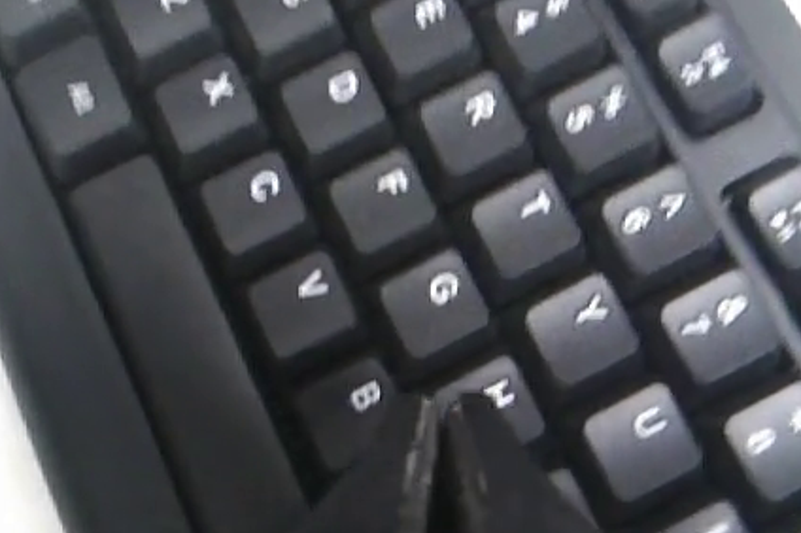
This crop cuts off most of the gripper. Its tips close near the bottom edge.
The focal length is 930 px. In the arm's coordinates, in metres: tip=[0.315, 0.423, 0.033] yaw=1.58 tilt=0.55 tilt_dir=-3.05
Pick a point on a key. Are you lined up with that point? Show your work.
Key: pixel (72, 99)
Going straight down, the gripper lands at: (439, 498)
Gap right in the image ≈ -0.063 m
Gap up in the image ≈ 0.065 m
Image right, in the arm's axes = (cos(yaw), sin(yaw)) = (cos(1.58), sin(1.58)) = (-0.009, 1.000)
Image up, in the arm's axes = (-sin(yaw), cos(yaw)) = (-1.000, -0.009)
Move = gap right * image right + gap up * image up = -0.063 * (-0.009, 1.000) + 0.065 * (-1.000, -0.009) = (-0.064, -0.064) m
Target = tip + move = (0.315, 0.423) + (-0.064, -0.064) = (0.251, 0.359) m
Distance to move = sqrt((-0.064)^2 + (-0.064)^2) = 0.091 m
Lined up (within 0.02 m)? 0.091 >= 0.02, so no
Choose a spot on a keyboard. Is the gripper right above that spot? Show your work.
Keyboard: pixel (320, 125)
Going straight down, the gripper lands at: (439, 498)
Gap right in the image ≈ -0.020 m
Gap up in the image ≈ 0.059 m
Image right, in the arm's axes = (cos(yaw), sin(yaw)) = (cos(1.58), sin(1.58)) = (-0.009, 1.000)
Image up, in the arm's axes = (-sin(yaw), cos(yaw)) = (-1.000, -0.009)
Move = gap right * image right + gap up * image up = -0.020 * (-0.009, 1.000) + 0.059 * (-1.000, -0.009) = (-0.059, -0.021) m
Target = tip + move = (0.315, 0.423) + (-0.059, -0.021) = (0.256, 0.402) m
Distance to move = sqrt((-0.059)^2 + (-0.021)^2) = 0.063 m
Lined up (within 0.02 m)? 0.063 >= 0.02, so no
